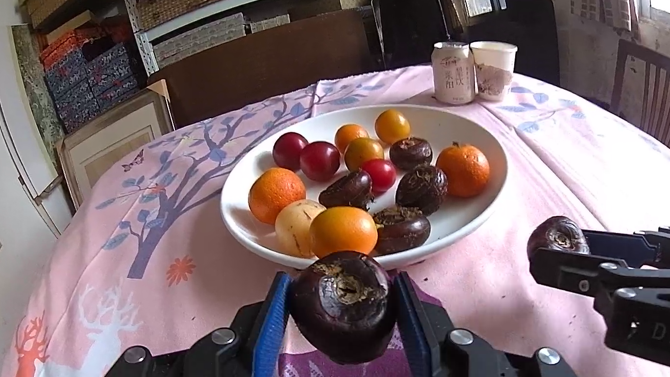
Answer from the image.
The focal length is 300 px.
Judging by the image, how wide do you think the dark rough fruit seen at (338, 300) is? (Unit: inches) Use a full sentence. The width across the dark rough fruit seen at (338, 300) works out to 1.4 inches.
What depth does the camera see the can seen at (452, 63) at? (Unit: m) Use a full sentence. Along the camera's viewing axis, the can seen at (452, 63) is 0.370 meters out.
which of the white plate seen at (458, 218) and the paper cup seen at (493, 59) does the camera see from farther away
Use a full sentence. Of the white plate seen at (458, 218) and the paper cup seen at (493, 59), the more distant from the viewpoint is the paper cup.
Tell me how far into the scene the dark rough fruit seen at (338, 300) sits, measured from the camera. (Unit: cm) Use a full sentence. From where the picture was taken, the dark rough fruit seen at (338, 300) is about 10.4 centimeters away.
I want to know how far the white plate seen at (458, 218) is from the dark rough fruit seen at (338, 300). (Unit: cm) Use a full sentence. A straight line from the white plate seen at (458, 218) to the dark rough fruit seen at (338, 300) would be 14.1 centimeters long.
